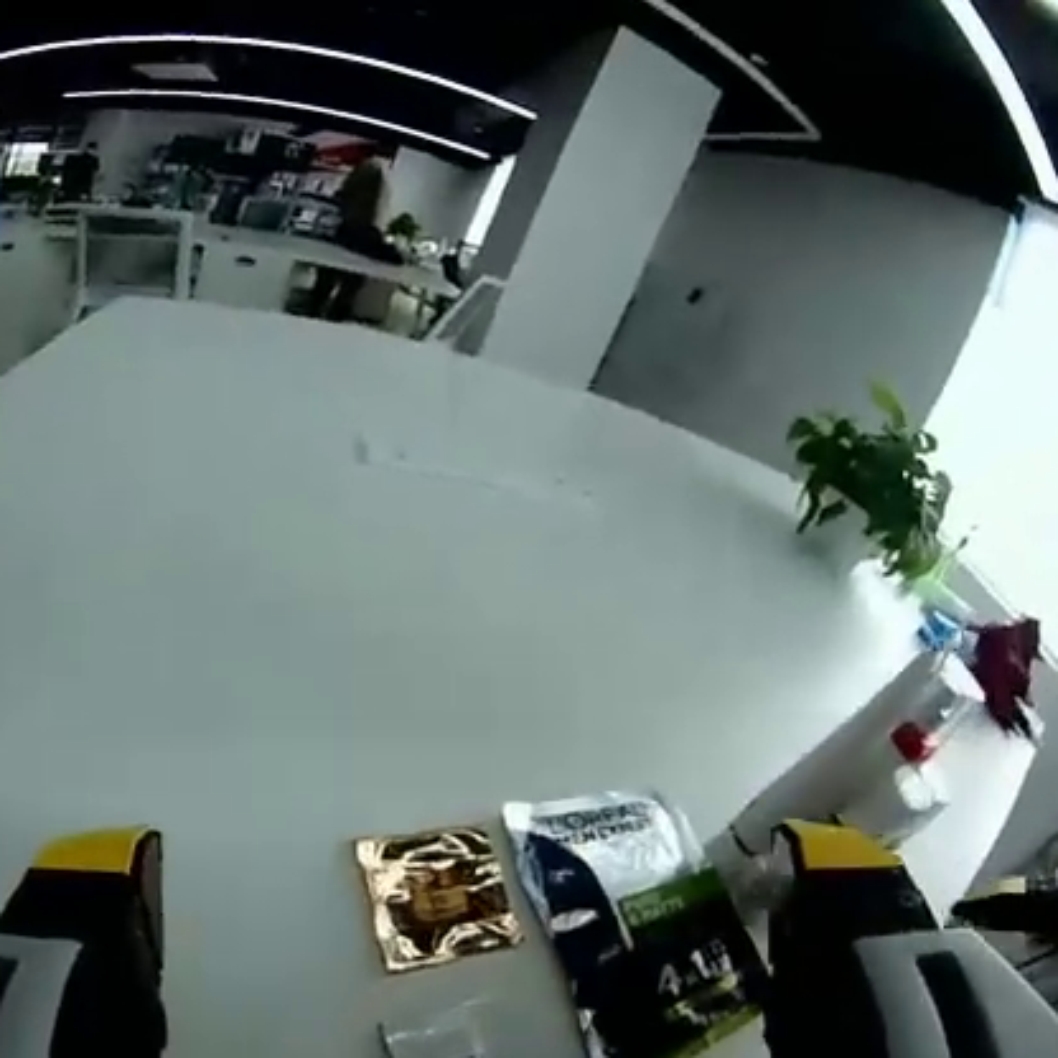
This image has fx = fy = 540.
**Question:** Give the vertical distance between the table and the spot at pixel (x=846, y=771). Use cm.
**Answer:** 10.8 centimetres

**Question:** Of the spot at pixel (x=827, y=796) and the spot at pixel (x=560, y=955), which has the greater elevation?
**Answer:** the spot at pixel (x=827, y=796)

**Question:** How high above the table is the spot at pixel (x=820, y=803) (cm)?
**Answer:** 8.5 centimetres

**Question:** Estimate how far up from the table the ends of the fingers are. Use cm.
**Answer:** 11.2 centimetres

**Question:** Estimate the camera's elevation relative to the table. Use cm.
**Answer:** 22.1 centimetres

